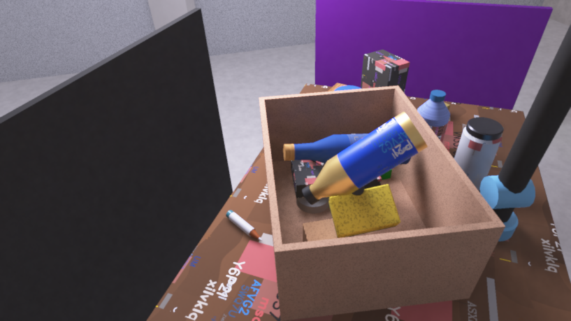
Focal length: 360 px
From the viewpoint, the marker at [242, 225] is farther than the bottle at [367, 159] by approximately 6.7 inches.
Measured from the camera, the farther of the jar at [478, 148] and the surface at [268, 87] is the surface at [268, 87].
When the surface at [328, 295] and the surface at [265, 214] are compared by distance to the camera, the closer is the surface at [328, 295].
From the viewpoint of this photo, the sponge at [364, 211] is 22.8 inches away.
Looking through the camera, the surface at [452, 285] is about 21.6 inches away.
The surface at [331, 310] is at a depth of 21.9 inches.
